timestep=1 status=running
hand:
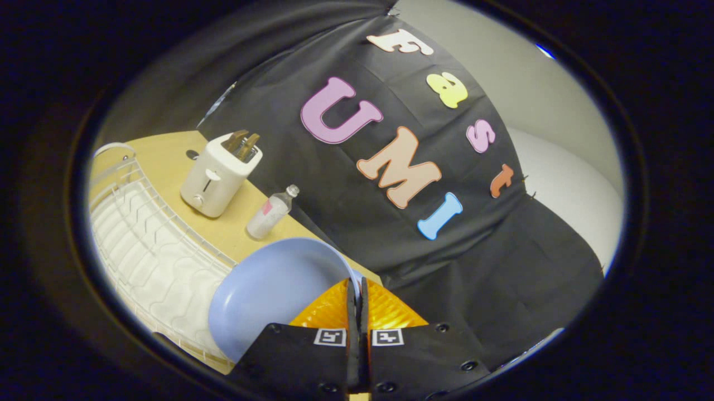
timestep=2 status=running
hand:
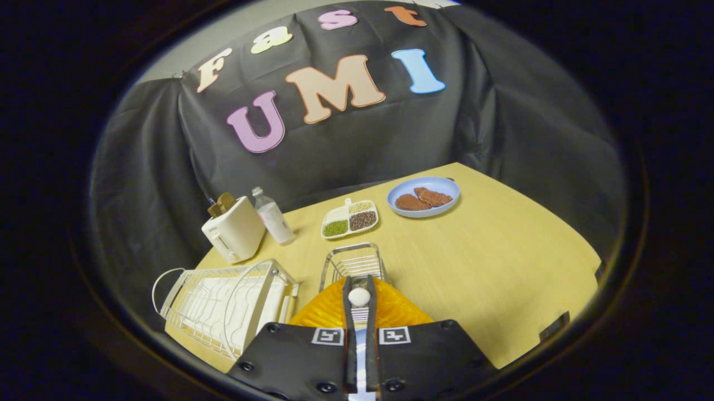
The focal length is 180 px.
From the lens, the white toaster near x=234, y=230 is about 46 cm away.
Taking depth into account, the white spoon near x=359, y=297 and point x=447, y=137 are 83 cm apart.
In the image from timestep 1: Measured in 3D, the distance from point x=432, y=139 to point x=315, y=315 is 101 cm.
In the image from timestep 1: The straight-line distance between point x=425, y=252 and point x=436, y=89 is 113 cm.
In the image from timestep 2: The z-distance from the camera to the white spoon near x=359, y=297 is 10 cm.
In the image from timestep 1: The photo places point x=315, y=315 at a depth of 8 cm.
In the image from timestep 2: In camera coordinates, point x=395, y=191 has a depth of 56 cm.
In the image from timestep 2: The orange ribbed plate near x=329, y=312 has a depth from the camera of 9 cm.
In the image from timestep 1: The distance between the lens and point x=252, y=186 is 68 cm.
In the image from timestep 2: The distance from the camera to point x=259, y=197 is 47 cm.
